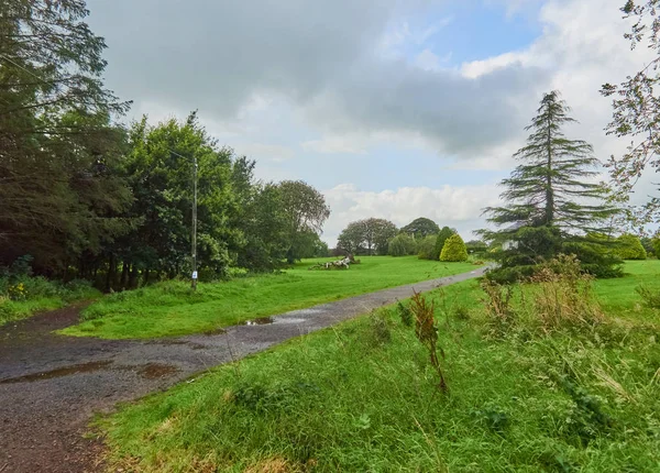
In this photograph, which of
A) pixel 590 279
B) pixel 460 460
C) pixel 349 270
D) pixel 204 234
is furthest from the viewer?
pixel 349 270

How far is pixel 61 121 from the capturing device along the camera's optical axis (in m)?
12.7

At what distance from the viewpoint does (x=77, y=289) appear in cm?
1295

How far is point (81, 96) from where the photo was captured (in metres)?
10.8

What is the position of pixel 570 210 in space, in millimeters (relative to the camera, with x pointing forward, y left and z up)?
(15109, -10594, 1139)

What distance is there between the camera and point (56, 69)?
1028 cm

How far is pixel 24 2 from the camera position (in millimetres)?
9125

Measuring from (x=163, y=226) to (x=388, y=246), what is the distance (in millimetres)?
43718

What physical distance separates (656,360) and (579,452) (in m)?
2.26

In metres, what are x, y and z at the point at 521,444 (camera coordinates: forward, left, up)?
(2.28, -1.27, -1.38)

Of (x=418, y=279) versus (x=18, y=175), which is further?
(x=418, y=279)

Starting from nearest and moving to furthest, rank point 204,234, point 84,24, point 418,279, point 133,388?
point 133,388 → point 84,24 → point 204,234 → point 418,279

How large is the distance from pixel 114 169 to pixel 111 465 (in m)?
14.9

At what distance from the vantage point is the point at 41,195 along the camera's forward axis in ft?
35.7

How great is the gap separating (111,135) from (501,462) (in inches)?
526

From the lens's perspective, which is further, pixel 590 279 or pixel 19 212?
pixel 19 212

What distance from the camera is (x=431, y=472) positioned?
2.06 metres

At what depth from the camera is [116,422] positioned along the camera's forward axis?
3.45 meters

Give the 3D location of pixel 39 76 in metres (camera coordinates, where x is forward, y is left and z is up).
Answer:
(9.55, 8.10, 4.46)

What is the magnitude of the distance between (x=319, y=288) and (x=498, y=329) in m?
11.3

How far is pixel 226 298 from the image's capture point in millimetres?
12469

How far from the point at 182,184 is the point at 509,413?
16.3 metres

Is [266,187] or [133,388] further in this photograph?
[266,187]
